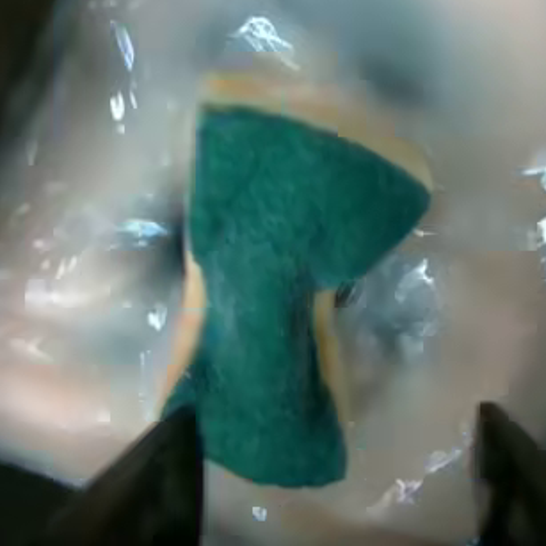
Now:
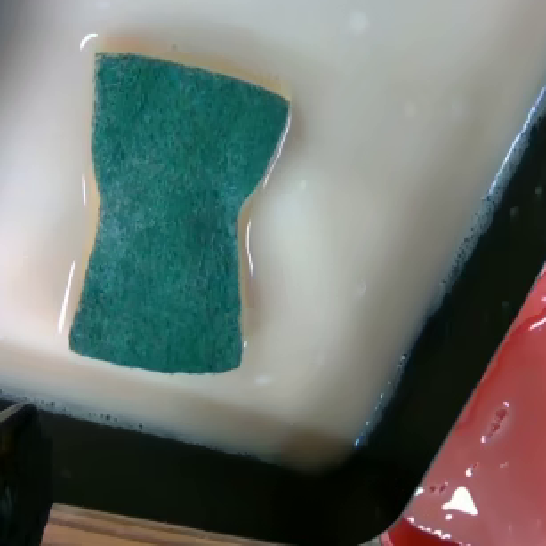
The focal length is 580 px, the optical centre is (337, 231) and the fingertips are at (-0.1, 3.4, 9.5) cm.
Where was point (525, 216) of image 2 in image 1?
out of view
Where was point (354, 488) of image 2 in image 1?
out of view
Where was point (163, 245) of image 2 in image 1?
[254, 340]
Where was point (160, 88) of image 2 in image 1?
[277, 155]
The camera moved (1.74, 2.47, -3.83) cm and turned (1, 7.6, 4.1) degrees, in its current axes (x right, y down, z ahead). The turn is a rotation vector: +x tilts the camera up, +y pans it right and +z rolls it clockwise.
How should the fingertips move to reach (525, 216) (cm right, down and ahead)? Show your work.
Match in image 1: out of view, so can't triangulate
Depth by eye ≈ 19.9 cm
Right of the camera = (x − centre x) × depth / focal length = (525 − 337) × 19.9 / 580 = 6.5 cm
Down from the camera = (y − centre y) × depth / focal length = (216 − 231) × 19.9 / 580 = -0.5 cm
From the fingertips = (right, down, depth) − fingertips = (6.5, -0.5, 19.9) − (-0.1, 3.4, 9.5) = (6.6, -3.9, 10.4) cm
Between the fingers? no
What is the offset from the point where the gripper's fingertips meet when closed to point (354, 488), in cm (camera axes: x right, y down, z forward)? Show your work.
Match in image 1: out of view, so can't triangulate
Depth by eye ≈ 22.2 cm
Right of the camera = (x − centre x) × depth / focal length = (354 − 337) × 22.2 / 580 = 0.7 cm
Down from the camera = (y − centre y) × depth / focal length = (488 − 231) × 22.2 / 580 = 9.8 cm
From the fingertips = (right, down, depth) − fingertips = (0.7, 9.8, 22.2) − (-0.1, 3.4, 9.5) = (0.8, 6.4, 12.7) cm
Between the fingers? no
